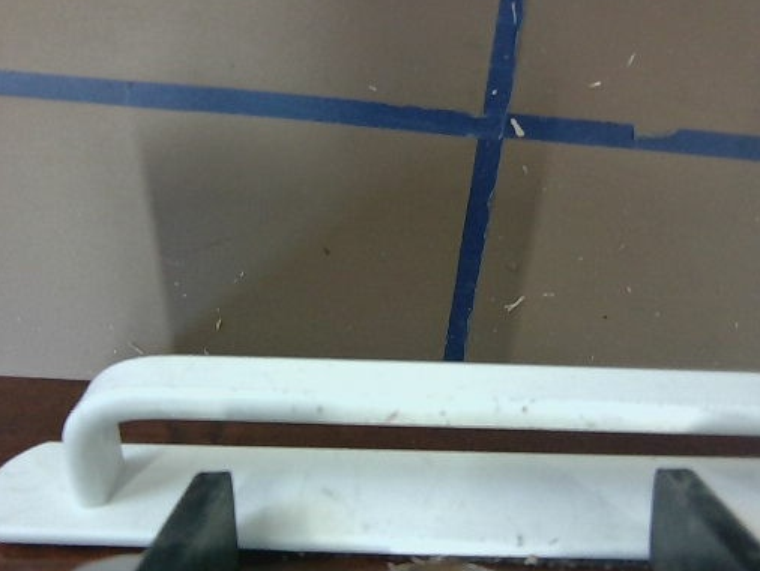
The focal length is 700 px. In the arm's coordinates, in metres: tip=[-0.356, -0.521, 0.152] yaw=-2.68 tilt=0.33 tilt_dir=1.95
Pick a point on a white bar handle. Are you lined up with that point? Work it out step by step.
White bar handle: pixel (454, 400)
Spot straight below the gripper: (434, 213)
Gap right in the image ≈ 0.002 m
Gap up in the image ≈ 0.025 m, after correcting for the viewing angle (in raw pixels, the point is below the landing spot)
Image right, in the arm's axes = (cos(yaw), sin(yaw)) = (cos(-2.68), sin(-2.68)) = (-0.895, -0.445)
Image up, in the arm's axes = (-sin(yaw), cos(yaw)) = (0.445, -0.895)
Move = gap right · image right + gap up · image up = 0.002 · (-0.895, -0.445) + 0.025 · (0.445, -0.895) = (0.009, -0.023) m
Goal = tip + move = (-0.356, -0.521) + (0.009, -0.023) = (-0.347, -0.544) m
Length of the move = √(0.009² + (-0.023)²) = 0.025 m
Lined up (within 0.02 m)? 0.025 ≥ 0.02, so no
